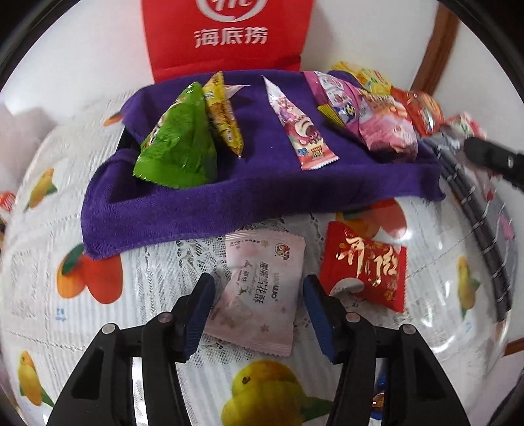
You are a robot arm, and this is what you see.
**Sliding the green bag @ (178, 147) straight sideways out of the frame, which way is the longer trip, right or left?**
right

**To keep the part of the green bag @ (178, 147) in the shot while discarding one half, left or right, which half goes?**
right

